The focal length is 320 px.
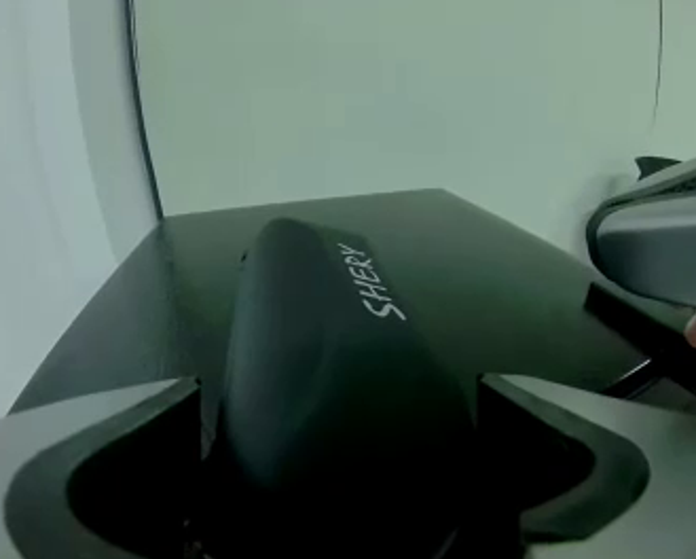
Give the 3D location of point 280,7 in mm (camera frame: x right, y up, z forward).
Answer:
(-150, 584, 532)

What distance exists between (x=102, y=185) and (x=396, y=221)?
516mm

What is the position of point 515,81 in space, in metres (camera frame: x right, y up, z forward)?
(0.471, 0.534, 0.717)

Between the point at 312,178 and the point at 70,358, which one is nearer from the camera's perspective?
the point at 70,358

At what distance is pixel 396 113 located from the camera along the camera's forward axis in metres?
0.706

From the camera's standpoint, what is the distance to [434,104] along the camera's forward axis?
2.337 ft

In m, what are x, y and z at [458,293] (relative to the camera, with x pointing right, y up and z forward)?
(0.074, -0.010, 0.210)

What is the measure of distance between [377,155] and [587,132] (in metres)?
0.750

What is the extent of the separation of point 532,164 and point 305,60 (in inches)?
28.58

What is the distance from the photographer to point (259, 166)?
0.704m

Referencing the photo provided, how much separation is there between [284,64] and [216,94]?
0.167 meters

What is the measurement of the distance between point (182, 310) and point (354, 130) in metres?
0.648

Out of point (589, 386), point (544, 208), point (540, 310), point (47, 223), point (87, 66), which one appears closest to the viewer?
point (589, 386)

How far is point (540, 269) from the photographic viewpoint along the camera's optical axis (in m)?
0.224

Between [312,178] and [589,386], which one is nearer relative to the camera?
[589,386]

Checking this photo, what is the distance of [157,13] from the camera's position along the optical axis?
47.9 centimetres

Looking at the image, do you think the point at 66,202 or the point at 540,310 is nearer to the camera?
the point at 540,310

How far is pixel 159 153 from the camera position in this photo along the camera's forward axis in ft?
2.086

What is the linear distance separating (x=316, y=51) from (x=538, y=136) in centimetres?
69.3

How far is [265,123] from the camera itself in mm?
658

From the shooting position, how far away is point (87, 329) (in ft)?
0.575

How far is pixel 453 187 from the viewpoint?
0.839 m

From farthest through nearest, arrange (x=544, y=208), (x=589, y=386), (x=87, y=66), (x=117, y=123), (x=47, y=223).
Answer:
(x=544, y=208) → (x=117, y=123) → (x=47, y=223) → (x=87, y=66) → (x=589, y=386)
